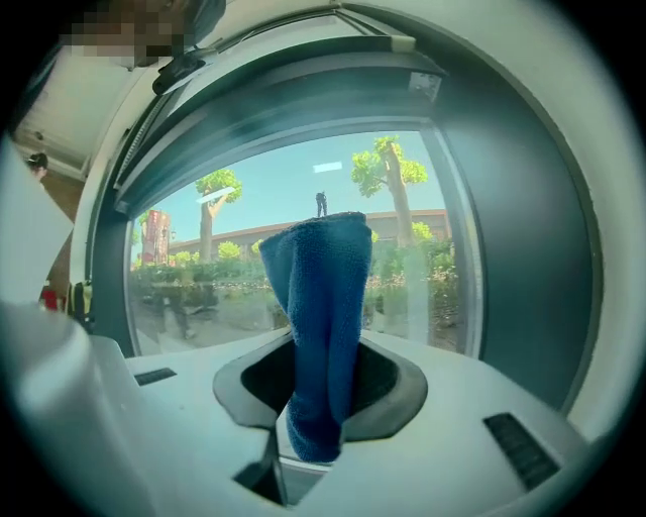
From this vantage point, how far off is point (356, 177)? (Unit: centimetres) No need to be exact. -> 20 centimetres.
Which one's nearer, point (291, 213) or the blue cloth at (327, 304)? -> The blue cloth at (327, 304).
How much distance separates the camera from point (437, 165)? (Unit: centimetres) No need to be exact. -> 16 centimetres.
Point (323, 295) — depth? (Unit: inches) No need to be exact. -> 3 inches.
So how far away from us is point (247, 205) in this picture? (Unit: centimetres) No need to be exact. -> 24 centimetres.
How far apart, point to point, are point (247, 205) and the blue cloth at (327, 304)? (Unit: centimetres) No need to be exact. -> 23 centimetres.
